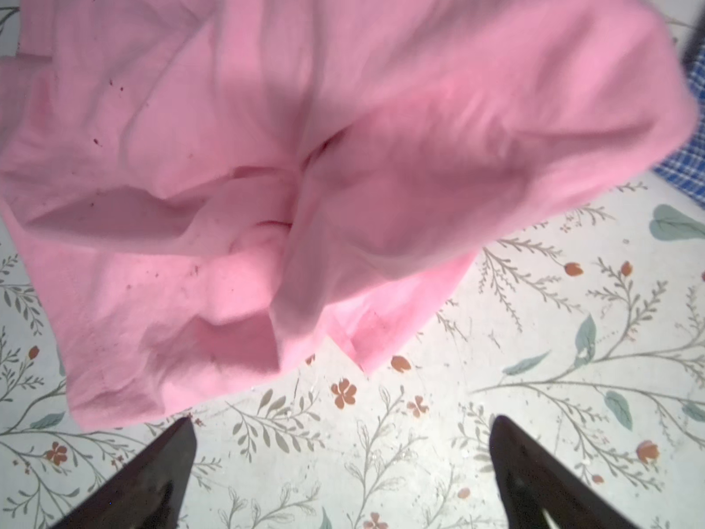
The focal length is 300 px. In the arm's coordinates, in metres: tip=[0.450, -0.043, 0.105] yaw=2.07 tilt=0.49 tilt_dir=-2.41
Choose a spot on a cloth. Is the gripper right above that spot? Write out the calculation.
Cloth: pixel (284, 183)
Going straight down, the gripper lands at: (354, 356)
Offset right in the picture ≈ -0.037 m
Offset up in the picture ≈ 0.092 m
Picture right, in the arm's axes = (cos(yaw), sin(yaw)) = (cos(2.07), sin(2.07)) = (-0.479, 0.878)
Picture up, in the arm's axes = (-sin(yaw), cos(yaw)) = (-0.878, -0.479)
Move = offset right · picture right + offset up · picture up = -0.037 · (-0.479, 0.878) + 0.092 · (-0.878, -0.479) = (-0.063, -0.077) m
Goal = tip + move = (0.450, -0.043) + (-0.063, -0.077) = (0.387, -0.120) m
Length of the move = √((-0.063)² + (-0.077)²) = 0.099 m
Lined up (within 0.02 m)? 0.099 ≥ 0.02, so no
